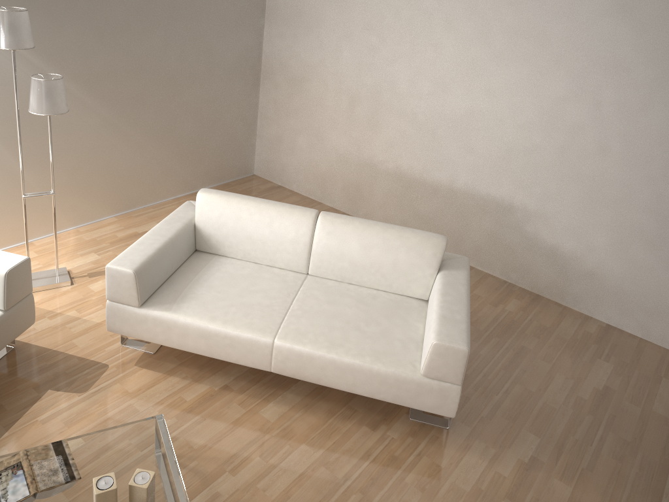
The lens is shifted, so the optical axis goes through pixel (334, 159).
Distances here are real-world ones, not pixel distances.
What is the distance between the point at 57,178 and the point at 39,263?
0.61 meters

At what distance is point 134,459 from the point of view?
7.04 ft

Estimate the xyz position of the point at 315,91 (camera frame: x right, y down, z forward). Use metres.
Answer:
(-0.17, -0.60, 5.00)

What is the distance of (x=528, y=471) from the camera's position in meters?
2.61

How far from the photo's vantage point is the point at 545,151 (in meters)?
3.89

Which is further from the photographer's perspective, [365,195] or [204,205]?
[365,195]

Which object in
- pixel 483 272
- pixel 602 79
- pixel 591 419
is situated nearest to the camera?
pixel 591 419

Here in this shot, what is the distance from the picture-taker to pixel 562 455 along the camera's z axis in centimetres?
273

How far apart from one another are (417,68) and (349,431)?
8.63 ft

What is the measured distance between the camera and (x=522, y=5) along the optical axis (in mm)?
3786

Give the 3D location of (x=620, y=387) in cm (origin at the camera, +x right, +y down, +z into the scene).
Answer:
(163, 130, 325)

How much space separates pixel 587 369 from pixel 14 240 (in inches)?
149

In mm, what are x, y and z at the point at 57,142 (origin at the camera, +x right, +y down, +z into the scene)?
(-1913, -119, 3955)

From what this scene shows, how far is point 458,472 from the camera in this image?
256cm

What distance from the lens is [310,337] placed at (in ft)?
8.96

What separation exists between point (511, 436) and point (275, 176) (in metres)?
3.29

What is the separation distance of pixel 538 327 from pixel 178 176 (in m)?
3.07

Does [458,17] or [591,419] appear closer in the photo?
[591,419]

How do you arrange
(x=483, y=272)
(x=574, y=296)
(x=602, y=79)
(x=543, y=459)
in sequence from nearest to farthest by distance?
1. (x=543, y=459)
2. (x=602, y=79)
3. (x=574, y=296)
4. (x=483, y=272)

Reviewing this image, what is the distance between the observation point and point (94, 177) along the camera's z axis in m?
4.27

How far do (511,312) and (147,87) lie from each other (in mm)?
3120

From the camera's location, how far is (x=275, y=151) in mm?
5451

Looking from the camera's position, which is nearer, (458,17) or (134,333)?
(134,333)
